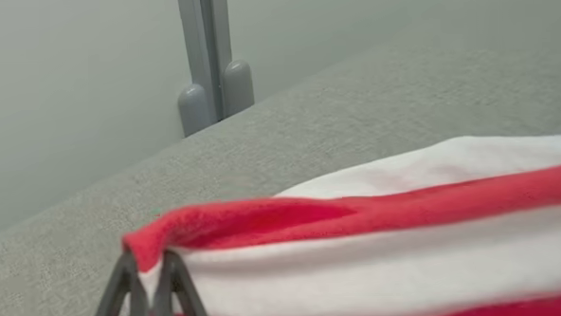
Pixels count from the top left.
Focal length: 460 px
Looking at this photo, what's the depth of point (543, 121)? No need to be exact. Roughly 29 cm from the viewpoint.
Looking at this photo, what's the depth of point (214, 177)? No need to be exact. Roughly 27 cm from the viewpoint.
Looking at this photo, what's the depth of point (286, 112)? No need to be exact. Roughly 32 cm from the viewpoint.
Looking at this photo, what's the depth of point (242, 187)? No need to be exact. Roughly 26 cm from the viewpoint.
